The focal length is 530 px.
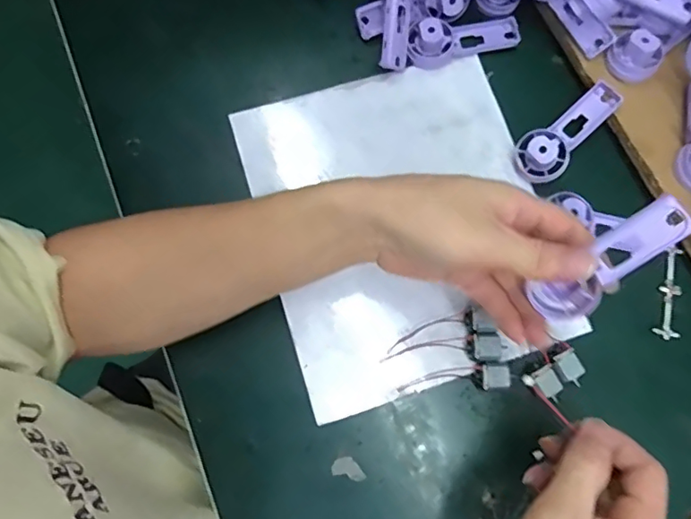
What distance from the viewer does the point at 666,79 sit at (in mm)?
410

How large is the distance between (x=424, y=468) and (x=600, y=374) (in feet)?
0.477

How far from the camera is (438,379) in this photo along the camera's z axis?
0.381 metres

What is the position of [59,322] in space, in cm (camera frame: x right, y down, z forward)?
(-16.6, 3.6, 32.3)

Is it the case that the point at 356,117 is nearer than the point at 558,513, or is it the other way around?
the point at 558,513

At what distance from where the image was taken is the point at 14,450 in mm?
245

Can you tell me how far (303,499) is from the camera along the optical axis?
368 millimetres

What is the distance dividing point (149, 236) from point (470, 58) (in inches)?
11.52

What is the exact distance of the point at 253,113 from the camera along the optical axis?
0.424 meters

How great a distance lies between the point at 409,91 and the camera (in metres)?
0.434

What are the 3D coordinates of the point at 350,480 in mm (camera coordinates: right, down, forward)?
(4, 150, 371)

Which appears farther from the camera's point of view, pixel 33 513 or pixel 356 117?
pixel 356 117

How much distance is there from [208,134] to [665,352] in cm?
39.7

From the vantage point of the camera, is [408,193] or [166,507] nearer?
[408,193]

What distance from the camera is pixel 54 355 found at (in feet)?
1.065

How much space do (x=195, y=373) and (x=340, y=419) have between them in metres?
0.105

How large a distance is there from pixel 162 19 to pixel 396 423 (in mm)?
380

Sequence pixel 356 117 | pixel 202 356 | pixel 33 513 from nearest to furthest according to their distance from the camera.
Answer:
pixel 33 513 < pixel 202 356 < pixel 356 117

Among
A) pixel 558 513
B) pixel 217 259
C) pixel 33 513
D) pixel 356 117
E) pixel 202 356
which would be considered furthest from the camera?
pixel 356 117

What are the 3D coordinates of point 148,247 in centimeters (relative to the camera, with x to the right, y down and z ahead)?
(-11.4, -0.7, 31.8)

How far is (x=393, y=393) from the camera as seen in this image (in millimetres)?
380

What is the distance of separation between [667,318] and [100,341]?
0.396 metres

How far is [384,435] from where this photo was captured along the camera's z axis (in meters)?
0.375
